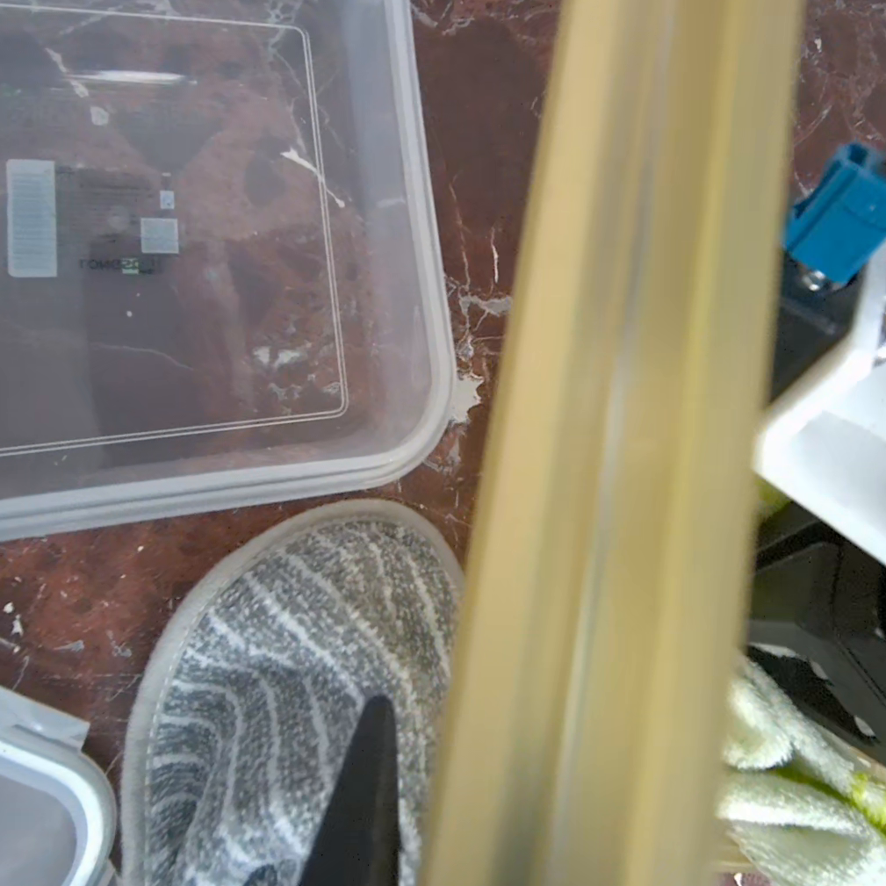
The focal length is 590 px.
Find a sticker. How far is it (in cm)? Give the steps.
Pixel: (32, 206)
Edges: (31, 159), (32, 276)
Span in pixels = √((32 - 31)² + (276 - 159)²) = 117 px
Physical span ≈ 3.5 cm
Distance = focal length × physical span / span in pixels = 590 × 3.5 / 117 = 17.6 cm
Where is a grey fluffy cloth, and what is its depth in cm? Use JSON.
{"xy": [319, 619], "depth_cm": 16.8}
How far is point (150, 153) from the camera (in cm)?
19.6
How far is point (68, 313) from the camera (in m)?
0.185
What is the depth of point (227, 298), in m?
0.199
